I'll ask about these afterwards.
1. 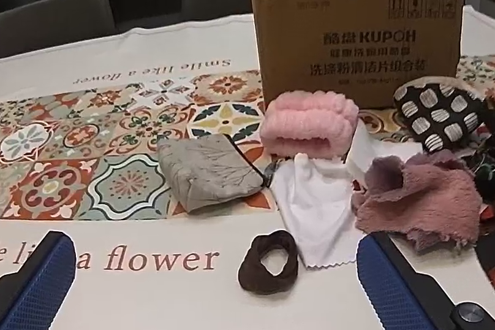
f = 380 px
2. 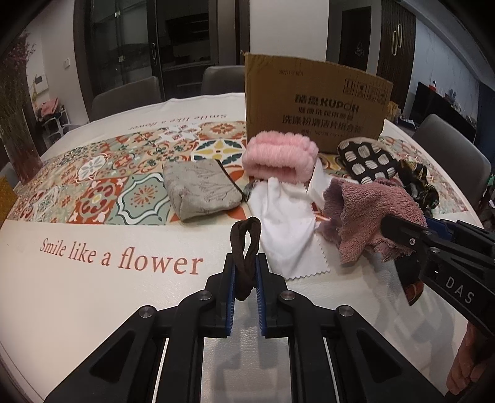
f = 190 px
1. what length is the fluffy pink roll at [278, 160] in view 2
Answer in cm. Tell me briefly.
Around 8.6cm, longest side.
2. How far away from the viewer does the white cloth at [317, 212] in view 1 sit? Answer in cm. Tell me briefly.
Around 28.7cm.
